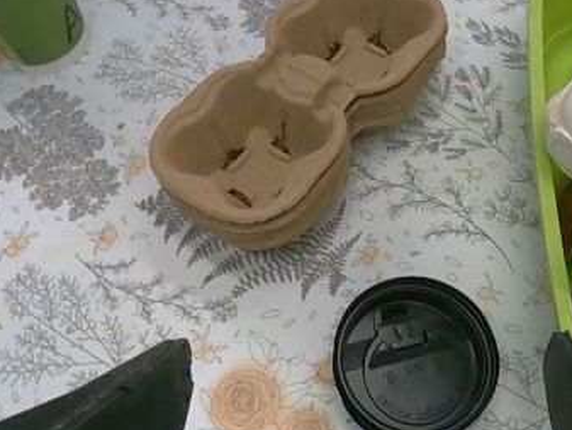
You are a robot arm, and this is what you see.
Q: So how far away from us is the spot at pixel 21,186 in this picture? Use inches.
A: 19.8
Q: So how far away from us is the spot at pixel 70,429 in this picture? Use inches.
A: 3.8
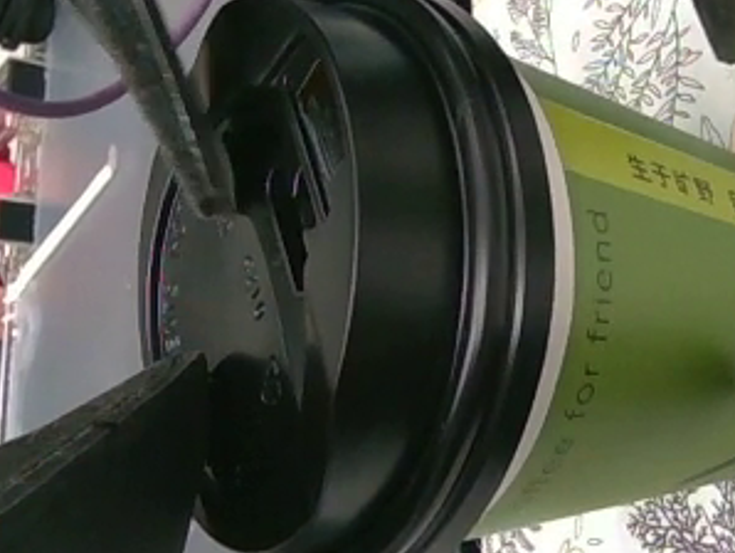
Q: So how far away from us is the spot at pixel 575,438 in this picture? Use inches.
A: 5.1
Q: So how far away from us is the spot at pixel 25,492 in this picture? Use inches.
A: 3.8
